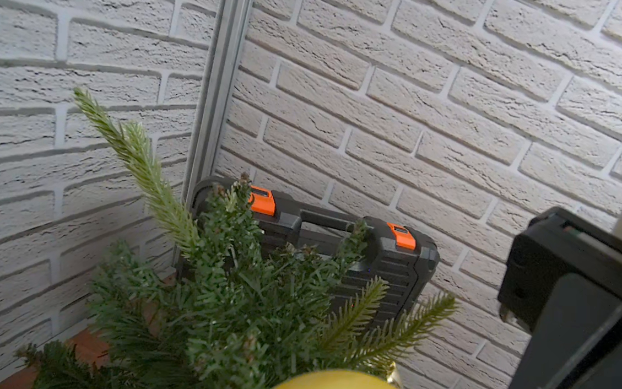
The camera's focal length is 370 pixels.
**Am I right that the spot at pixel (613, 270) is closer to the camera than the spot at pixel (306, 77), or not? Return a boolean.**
True

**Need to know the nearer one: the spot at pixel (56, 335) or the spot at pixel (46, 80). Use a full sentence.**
Of the spot at pixel (56, 335) and the spot at pixel (46, 80), the camera is closer to the spot at pixel (46, 80).

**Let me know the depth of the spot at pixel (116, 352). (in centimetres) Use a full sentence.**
Judging by eye, the spot at pixel (116, 352) is 20.8 cm from the camera.

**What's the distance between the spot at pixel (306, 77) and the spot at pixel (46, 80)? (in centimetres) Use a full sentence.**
The distance of the spot at pixel (306, 77) from the spot at pixel (46, 80) is about 37.3 cm.

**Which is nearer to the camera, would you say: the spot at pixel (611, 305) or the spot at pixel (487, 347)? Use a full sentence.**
Between the spot at pixel (611, 305) and the spot at pixel (487, 347), the one closer to the camera is the spot at pixel (611, 305).

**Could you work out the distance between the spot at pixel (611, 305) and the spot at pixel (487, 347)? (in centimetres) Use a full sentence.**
A string stretched from the spot at pixel (611, 305) to the spot at pixel (487, 347) would measure 63.7 cm.

